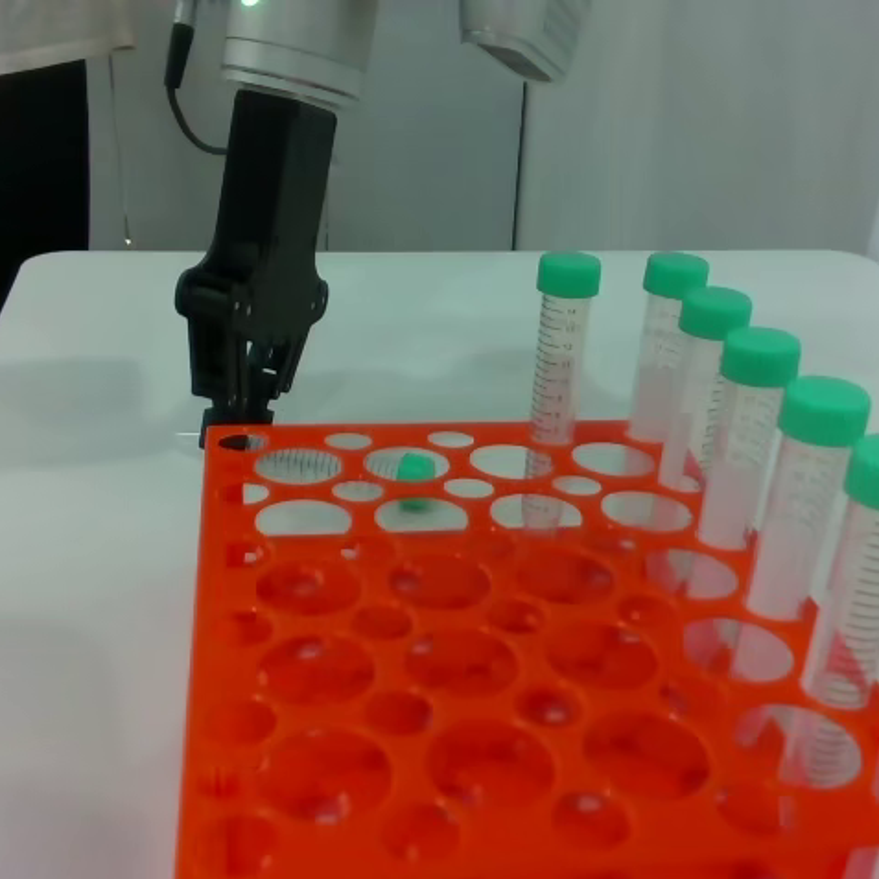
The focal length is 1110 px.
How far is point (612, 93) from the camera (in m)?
1.486
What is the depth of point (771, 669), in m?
0.296
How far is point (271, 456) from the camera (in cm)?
37.8
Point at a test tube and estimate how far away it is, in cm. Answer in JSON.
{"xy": [673, 271], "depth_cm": 36.9}
